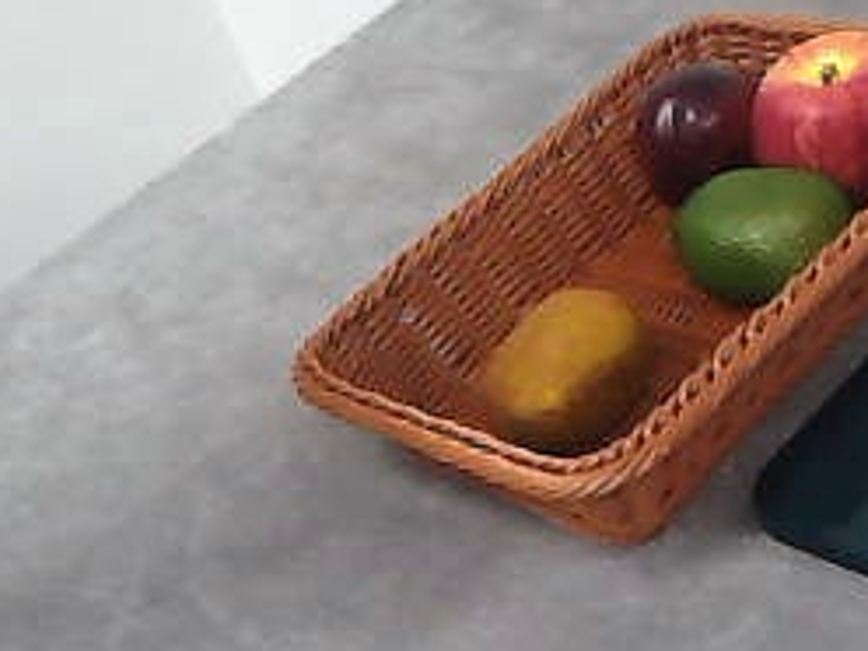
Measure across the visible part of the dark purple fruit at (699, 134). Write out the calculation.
Actual size ≈ 5.1 cm
Edge pixels: (637, 126), (748, 141)
Size in the image = √((748 − 637)² + (141 − 126)²) = 112 px
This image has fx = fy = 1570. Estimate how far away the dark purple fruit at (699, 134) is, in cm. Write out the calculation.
Distance = focal length × actual size / size in the image = 1570 × 5.1 / 112 = 71.5 cm
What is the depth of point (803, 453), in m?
0.600
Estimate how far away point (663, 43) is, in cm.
73.8
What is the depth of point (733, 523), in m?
0.590
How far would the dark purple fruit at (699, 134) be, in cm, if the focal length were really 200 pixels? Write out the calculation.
Distance = focal length × actual size / size in the image = 200 × 5.1 / 112 = 9.1 cm
